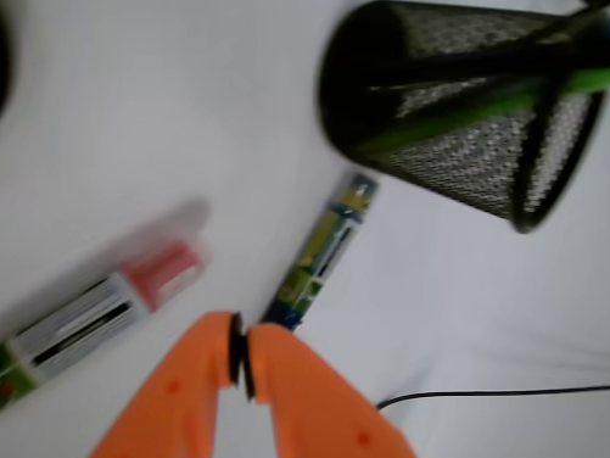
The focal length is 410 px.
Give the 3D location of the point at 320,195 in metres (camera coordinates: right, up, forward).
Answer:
(0.009, 0.020, 0.244)

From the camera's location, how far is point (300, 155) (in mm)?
216

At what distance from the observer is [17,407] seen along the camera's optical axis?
15.8 cm

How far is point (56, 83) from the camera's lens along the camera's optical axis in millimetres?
121

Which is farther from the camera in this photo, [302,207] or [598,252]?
[598,252]

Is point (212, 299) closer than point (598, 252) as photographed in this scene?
Yes

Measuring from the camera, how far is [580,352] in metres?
0.555

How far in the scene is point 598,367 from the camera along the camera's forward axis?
54.8 centimetres

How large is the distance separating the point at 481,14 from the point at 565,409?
2.017ft

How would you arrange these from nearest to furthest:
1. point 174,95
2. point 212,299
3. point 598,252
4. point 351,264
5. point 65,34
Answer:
point 65,34 < point 174,95 < point 212,299 < point 351,264 < point 598,252

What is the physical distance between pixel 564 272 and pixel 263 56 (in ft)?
1.634

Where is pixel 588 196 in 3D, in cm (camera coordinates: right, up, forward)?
(31.2, 3.6, 47.2)

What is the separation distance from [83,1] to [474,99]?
0.462 ft

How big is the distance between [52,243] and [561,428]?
71.1 cm

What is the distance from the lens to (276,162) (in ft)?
0.674

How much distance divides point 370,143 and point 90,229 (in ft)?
0.439

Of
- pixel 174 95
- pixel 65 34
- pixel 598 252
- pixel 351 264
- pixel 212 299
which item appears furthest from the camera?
pixel 598 252

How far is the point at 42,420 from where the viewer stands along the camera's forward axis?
0.169m

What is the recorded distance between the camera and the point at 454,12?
182 mm

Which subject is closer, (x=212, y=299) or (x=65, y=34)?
(x=65, y=34)

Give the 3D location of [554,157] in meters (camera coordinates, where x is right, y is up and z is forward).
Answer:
(0.125, 0.036, 0.213)

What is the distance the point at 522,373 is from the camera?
615 millimetres

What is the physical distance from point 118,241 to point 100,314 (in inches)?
1.14
